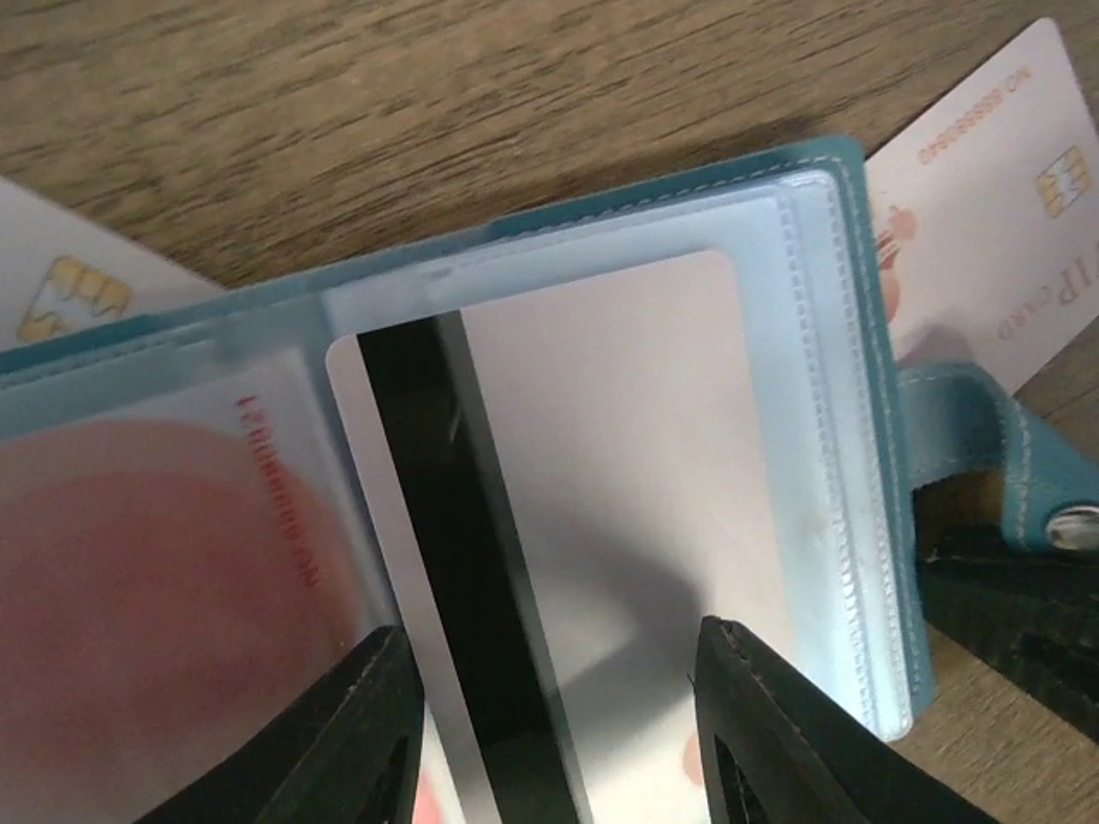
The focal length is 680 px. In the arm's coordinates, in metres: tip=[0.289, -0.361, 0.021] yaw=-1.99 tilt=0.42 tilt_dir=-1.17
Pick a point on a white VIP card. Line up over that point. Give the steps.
White VIP card: at (983, 189)
Spot straight below the gripper: (558, 658)
Offset right in the image ≈ 0.081 m
Offset up in the image ≈ 0.070 m
Image right, in the arm's axes = (cos(yaw), sin(yaw)) = (cos(-1.99), sin(-1.99)) = (-0.407, -0.913)
Image up, in the arm's axes = (-sin(yaw), cos(yaw)) = (0.913, -0.407)
Move = offset right · image right + offset up · image up = 0.081 · (-0.407, -0.913) + 0.070 · (0.913, -0.407) = (0.031, -0.102) m
New position = tip + move = (0.289, -0.361) + (0.031, -0.102) = (0.320, -0.463) m
Distance to move = √(0.031² + (-0.102)²) = 0.107 m
Lined up before the move (within 0.02 m)? 0.107 ≥ 0.02, so no
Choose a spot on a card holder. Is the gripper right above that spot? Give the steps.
Card holder: at (780, 213)
Spot straight below the gripper: (558, 658)
Offset right in the image ≈ 0.032 m
Offset up in the image ≈ 0.063 m
Image right, in the arm's axes = (cos(yaw), sin(yaw)) = (cos(-1.99), sin(-1.99)) = (-0.407, -0.913)
Image up, in the arm's axes = (-sin(yaw), cos(yaw)) = (0.913, -0.407)
Move = offset right · image right + offset up · image up = 0.032 · (-0.407, -0.913) + 0.063 · (0.913, -0.407) = (0.044, -0.055) m
New position = tip + move = (0.289, -0.361) + (0.044, -0.055) = (0.333, -0.416) m
Distance to move = √(0.044² + (-0.055)²) = 0.070 m
Lined up (within 0.02 m)? 0.070 ≥ 0.02, so no
